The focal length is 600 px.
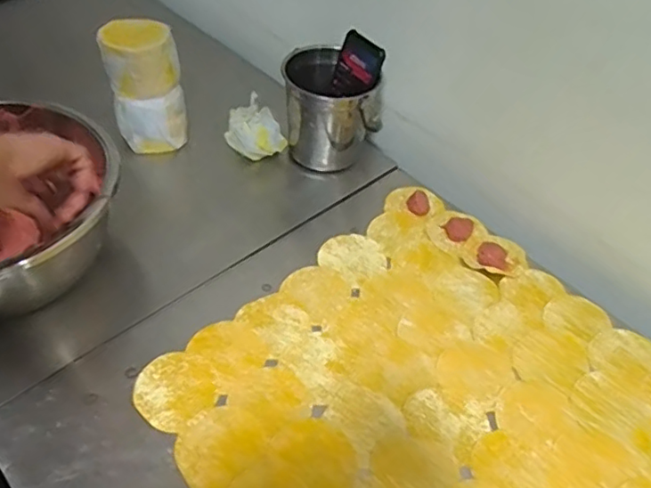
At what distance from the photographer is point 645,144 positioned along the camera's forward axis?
32.97 inches

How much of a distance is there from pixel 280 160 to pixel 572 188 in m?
0.438

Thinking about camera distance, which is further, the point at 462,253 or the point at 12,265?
the point at 462,253

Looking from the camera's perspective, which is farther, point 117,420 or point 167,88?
point 167,88

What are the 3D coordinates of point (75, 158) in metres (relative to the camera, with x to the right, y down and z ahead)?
(-0.231, -0.078, 0.550)

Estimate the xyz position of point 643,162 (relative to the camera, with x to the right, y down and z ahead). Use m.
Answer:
(0.451, -0.116, 0.846)

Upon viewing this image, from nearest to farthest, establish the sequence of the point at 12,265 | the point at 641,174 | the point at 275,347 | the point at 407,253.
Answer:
the point at 12,265
the point at 275,347
the point at 407,253
the point at 641,174

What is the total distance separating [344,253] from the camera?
29.38 inches

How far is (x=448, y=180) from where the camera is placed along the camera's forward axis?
3.113 ft

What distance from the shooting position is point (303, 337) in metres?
0.659

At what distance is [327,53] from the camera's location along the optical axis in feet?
2.699

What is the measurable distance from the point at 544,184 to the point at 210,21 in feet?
4.852

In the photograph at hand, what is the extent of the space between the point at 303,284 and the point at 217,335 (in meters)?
0.120

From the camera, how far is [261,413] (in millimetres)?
597

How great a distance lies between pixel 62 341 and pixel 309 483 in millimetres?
337

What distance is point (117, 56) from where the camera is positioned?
2.556ft

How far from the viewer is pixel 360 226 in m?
0.783

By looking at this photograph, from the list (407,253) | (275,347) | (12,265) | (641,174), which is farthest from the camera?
(641,174)

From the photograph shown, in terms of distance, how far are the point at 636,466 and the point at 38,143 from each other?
630mm

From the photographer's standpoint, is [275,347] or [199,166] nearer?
[275,347]

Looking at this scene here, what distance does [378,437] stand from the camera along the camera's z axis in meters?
0.591

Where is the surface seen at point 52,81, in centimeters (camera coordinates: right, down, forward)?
(-72.2, -42.9, 157.3)

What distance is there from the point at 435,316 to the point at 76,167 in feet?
1.359
